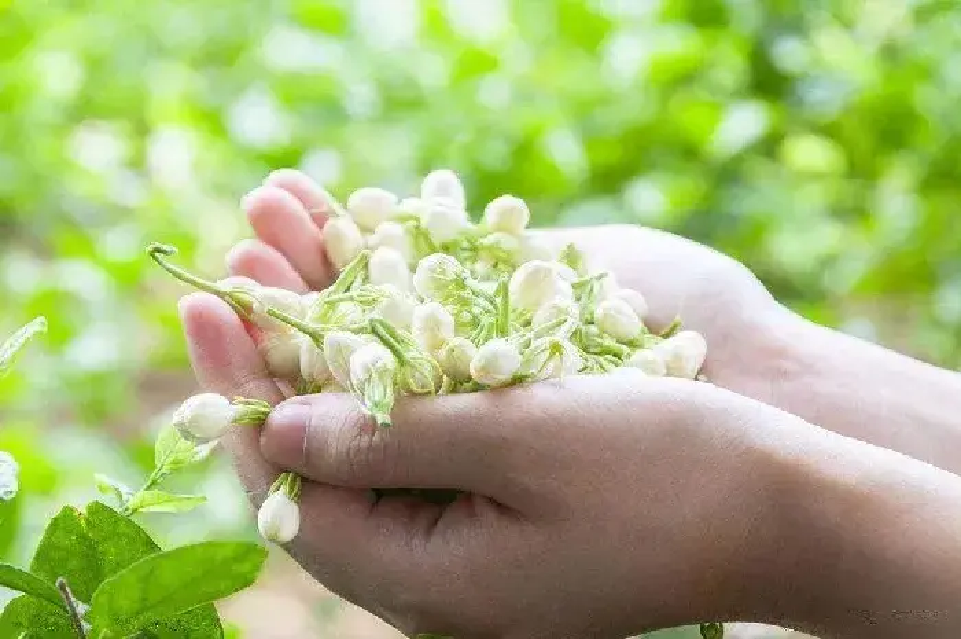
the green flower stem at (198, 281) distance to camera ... 0.484 meters.
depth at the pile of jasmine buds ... 0.493 meters.
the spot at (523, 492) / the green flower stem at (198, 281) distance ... 0.097 meters.
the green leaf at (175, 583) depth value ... 0.385 meters.
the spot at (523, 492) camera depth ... 0.488 meters.
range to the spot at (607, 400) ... 0.487 meters.
